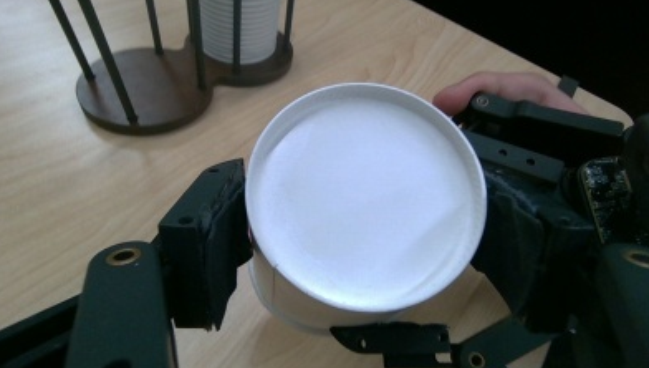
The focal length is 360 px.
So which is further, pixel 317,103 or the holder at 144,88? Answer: holder at 144,88
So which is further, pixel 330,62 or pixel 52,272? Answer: pixel 330,62
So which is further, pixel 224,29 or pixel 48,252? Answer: pixel 224,29
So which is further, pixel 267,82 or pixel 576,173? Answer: pixel 267,82
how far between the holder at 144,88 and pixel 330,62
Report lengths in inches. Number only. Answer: 7.4
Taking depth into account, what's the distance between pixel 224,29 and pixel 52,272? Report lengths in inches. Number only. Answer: 8.8
